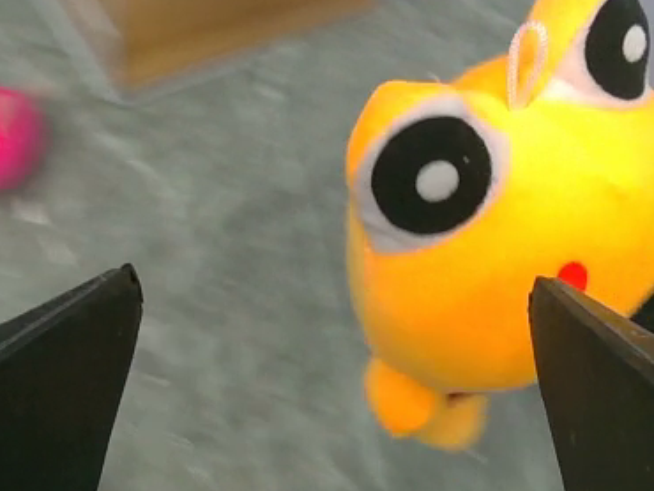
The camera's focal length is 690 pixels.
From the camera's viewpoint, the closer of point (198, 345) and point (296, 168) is point (198, 345).
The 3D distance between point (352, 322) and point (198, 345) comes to 0.122 m.
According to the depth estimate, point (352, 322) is 0.558 m from the camera.
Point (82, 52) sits 0.604 m from the camera.
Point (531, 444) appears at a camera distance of 0.547 m.
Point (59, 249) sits 0.527 m from the camera.
